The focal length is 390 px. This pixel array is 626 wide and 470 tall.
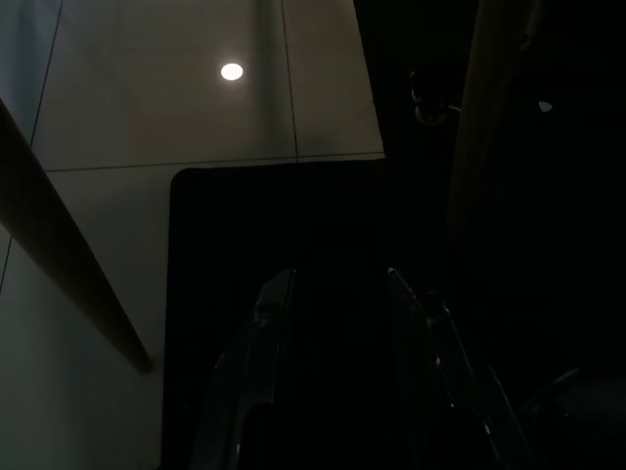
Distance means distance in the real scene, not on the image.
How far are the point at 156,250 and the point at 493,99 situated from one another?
0.644 metres

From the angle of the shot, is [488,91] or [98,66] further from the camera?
[98,66]

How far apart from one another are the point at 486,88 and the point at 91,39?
3.192 ft

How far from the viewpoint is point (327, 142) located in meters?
0.882

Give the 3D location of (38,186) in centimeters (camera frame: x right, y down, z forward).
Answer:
(-21.7, -3.9, 30.7)

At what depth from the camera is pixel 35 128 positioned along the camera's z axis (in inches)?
34.33

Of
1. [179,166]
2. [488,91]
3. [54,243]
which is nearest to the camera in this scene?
[54,243]

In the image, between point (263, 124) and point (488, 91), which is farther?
point (263, 124)

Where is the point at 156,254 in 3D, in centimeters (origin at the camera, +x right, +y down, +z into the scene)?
(-31.1, 3.6, 77.4)

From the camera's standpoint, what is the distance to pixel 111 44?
96.7 cm

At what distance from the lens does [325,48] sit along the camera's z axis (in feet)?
3.215

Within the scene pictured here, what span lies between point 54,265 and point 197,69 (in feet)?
2.351

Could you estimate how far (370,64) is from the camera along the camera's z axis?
0.963 m

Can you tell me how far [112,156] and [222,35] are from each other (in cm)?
41.6

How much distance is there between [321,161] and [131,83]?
495 millimetres

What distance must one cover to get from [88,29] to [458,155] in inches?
38.30

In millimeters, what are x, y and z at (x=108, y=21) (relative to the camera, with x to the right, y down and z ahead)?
(-528, -553, 997)

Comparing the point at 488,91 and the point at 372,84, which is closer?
the point at 488,91

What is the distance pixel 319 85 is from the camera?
0.937 m

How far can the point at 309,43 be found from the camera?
98.4 centimetres

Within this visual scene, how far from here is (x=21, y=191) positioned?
0.964 ft

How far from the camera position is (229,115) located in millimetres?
900

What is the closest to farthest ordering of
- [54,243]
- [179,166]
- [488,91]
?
[54,243], [488,91], [179,166]
